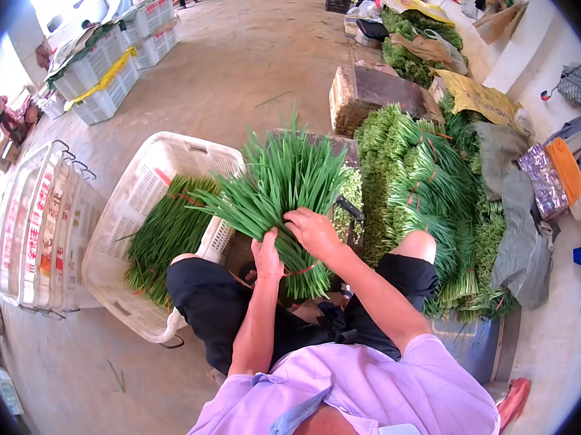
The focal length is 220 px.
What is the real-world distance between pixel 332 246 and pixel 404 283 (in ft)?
0.75

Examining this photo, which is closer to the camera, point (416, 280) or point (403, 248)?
point (416, 280)

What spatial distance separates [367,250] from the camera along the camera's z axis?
35.95 inches

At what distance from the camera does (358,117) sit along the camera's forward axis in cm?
104.9

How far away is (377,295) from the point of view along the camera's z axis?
0.40 metres

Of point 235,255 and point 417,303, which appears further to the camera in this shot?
point 235,255

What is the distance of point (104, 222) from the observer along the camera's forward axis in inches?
24.19

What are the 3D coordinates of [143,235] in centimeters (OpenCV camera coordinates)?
(-63.8, 7.5, 81.2)

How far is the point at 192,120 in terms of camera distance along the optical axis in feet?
3.92

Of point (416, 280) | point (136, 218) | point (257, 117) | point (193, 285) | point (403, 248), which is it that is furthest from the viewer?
point (257, 117)

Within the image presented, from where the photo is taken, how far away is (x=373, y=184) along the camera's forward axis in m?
0.97

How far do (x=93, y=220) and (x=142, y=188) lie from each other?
37.5cm

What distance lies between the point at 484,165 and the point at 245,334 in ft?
3.75

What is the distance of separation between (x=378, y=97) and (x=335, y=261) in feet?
3.09

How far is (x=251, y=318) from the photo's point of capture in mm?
449

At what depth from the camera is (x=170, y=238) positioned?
2.643ft

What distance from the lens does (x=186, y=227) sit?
0.84 metres

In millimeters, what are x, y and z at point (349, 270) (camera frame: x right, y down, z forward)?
(119, 107, 428)

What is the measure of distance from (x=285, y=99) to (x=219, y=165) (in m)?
0.79

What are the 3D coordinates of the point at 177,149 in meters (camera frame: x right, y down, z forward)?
(-0.463, -0.282, 0.803)

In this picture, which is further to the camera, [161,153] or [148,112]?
[148,112]

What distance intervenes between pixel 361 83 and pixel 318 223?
3.140 ft

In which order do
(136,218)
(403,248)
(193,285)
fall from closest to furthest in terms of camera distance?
(193,285), (403,248), (136,218)
